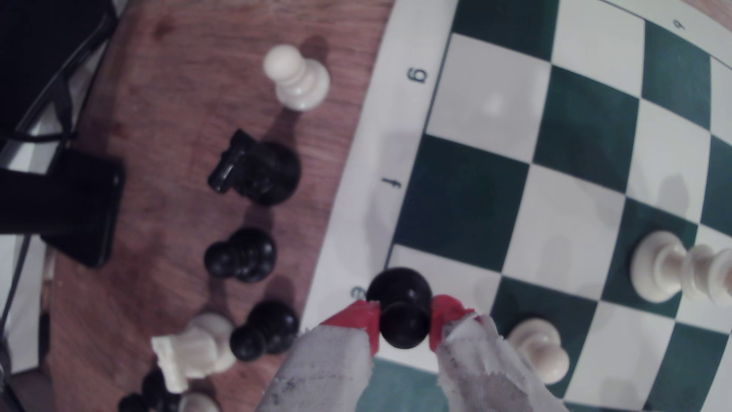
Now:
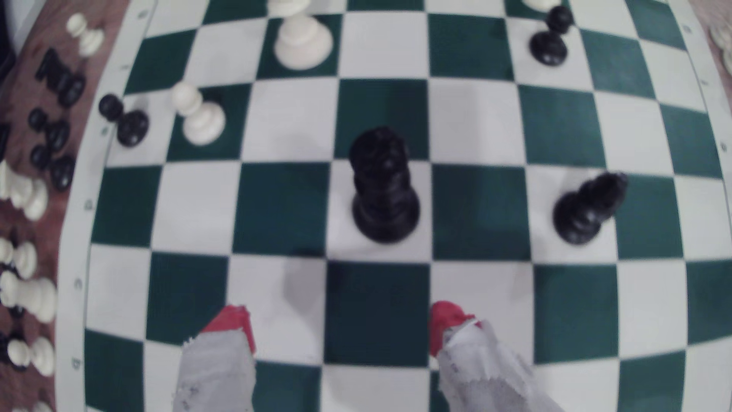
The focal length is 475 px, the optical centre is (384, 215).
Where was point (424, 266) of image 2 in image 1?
out of view
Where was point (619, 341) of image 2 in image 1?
out of view
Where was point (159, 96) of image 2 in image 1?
[465, 270]
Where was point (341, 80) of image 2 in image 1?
[677, 322]
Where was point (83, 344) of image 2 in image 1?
out of view
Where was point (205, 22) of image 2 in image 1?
[540, 155]
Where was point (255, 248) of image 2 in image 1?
out of view
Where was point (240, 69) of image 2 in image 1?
[588, 272]
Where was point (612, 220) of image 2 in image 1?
out of view
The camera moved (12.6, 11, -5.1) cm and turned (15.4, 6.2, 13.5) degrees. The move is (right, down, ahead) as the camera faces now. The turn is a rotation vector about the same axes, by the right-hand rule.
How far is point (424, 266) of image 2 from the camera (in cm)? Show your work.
Match in image 1: out of view, so can't triangulate
Depth by eye ≈ 16.8 cm
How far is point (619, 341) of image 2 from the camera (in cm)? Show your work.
Match in image 1: out of view, so can't triangulate
Depth by eye ≈ 15.6 cm
